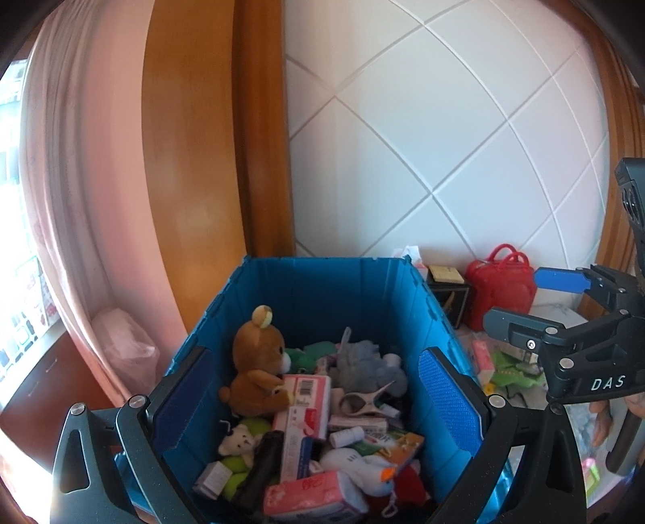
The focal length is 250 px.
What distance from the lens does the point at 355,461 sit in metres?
0.272

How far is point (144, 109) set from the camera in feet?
1.499

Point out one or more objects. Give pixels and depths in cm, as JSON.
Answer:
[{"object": "brown bear", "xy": [258, 363], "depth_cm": 38.1}, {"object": "green toy", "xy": [512, 371], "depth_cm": 51.8}, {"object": "blue plastic crate", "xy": [323, 290], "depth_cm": 62.3}]

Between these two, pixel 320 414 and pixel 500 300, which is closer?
pixel 320 414

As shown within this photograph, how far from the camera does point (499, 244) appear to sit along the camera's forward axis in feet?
2.398

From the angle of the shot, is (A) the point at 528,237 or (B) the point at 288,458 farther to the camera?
(A) the point at 528,237

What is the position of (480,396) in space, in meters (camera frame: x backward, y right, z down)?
(-0.068, 0.060, 0.045)

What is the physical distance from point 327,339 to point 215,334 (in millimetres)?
359

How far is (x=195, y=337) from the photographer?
13.09 inches

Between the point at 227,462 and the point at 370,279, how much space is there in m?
0.506

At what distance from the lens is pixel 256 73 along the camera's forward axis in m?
0.463

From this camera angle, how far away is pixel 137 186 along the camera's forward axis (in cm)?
73.6

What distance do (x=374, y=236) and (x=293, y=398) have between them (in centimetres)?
55.7

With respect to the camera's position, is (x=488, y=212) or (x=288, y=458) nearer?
(x=288, y=458)

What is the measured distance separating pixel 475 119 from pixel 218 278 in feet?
3.139

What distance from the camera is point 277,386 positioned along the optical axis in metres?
0.352

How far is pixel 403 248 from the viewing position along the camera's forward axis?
0.775 m

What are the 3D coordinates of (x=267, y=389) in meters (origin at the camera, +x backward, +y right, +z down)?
(-0.352, -0.079, 0.179)
